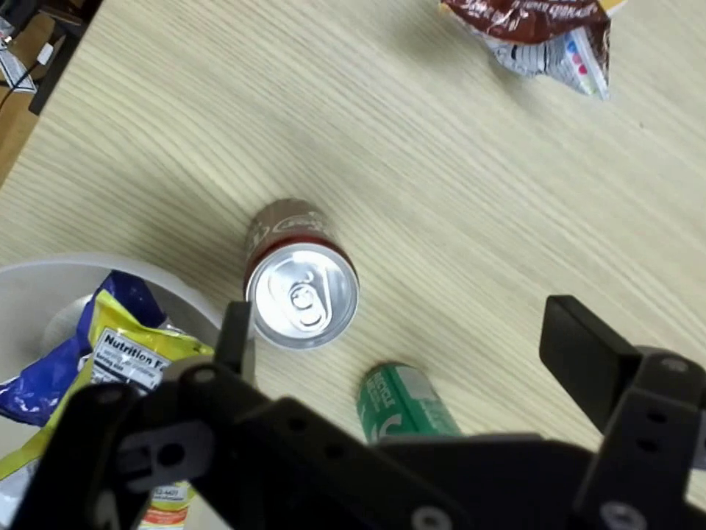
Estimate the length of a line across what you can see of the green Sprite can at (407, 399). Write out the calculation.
Real size ≈ 5.6 cm
Opposite edges: (356, 404), (439, 397)
Size in the image = √((439 − 356)² + (404 − 397)²) = 83 px
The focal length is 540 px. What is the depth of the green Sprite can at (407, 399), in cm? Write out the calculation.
Depth = focal length × real size / size in the image = 540 × 5.6 / 83 = 36.4 cm
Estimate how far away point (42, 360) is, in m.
0.287
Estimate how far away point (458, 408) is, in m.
0.401
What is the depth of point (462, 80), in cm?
33.4
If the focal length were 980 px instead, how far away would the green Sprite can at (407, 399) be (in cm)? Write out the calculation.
Depth = focal length × real size / size in the image = 980 × 5.6 / 83 = 66.1 cm
